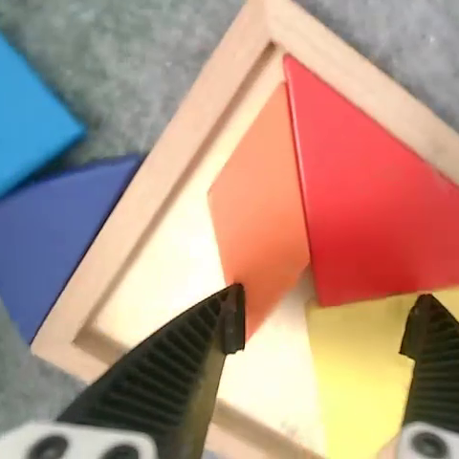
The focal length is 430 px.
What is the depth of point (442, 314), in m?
0.111
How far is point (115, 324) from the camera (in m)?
0.140
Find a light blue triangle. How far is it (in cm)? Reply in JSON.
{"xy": [25, 126], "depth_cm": 11.2}
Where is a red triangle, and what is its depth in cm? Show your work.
Position in the image: (394, 229)
Opposite edges: (318, 293), (422, 160)
Size in the image = √((422 - 318)² + (293 - 160)²) = 169 px
Actual size ≈ 4.9 cm
Distance from the camera = focal length × actual size / size in the image = 430 × 4.9 / 169 = 12.5 cm
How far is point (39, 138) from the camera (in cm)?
11.4
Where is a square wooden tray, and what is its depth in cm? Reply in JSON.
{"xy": [150, 265], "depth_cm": 13.3}
